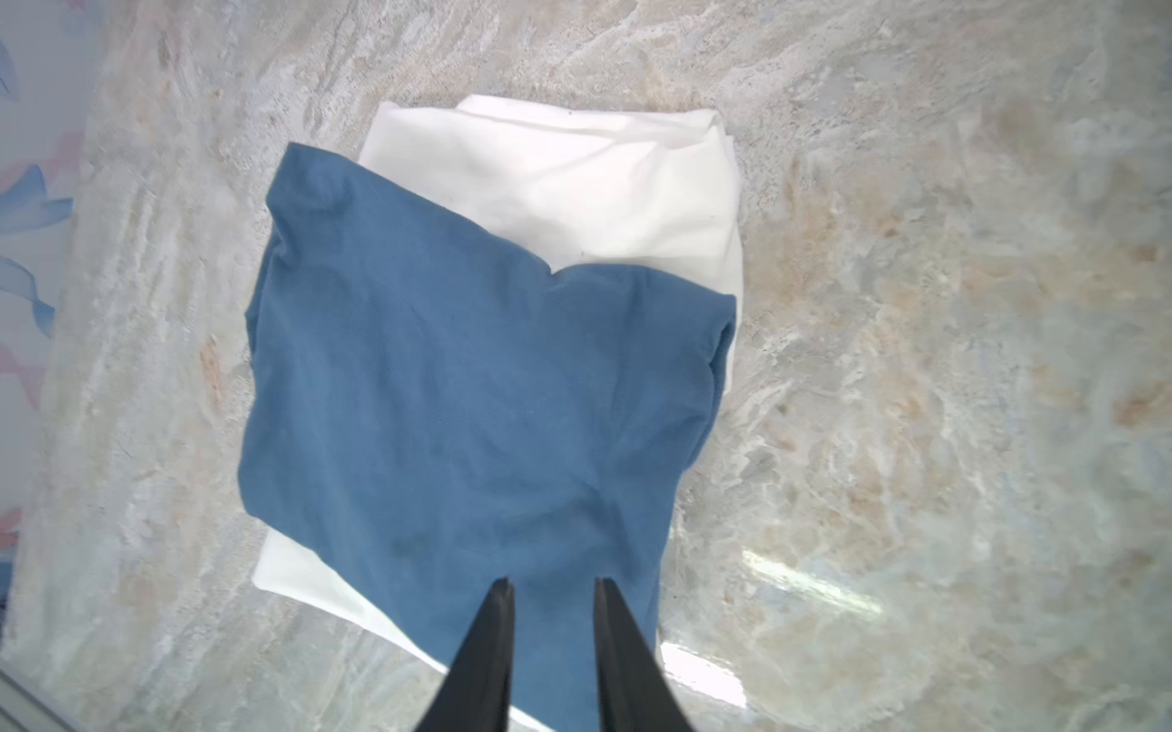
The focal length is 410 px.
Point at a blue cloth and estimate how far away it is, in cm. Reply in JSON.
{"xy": [482, 418], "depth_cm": 20.3}
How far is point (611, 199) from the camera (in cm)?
23.6
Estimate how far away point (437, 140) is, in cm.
26.8
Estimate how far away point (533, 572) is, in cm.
20.1
